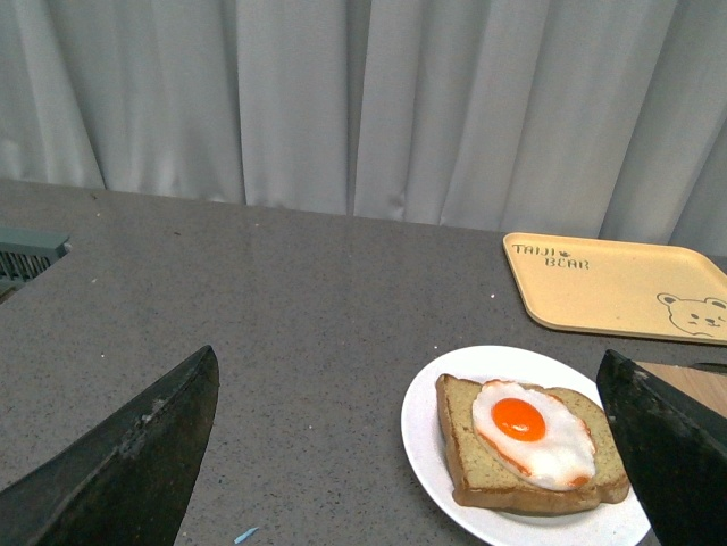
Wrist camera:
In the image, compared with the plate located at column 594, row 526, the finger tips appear higher.
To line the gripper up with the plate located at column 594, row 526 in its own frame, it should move 0.15 metres to the right and 0.24 metres down.
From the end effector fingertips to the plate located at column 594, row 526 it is 0.30 metres.
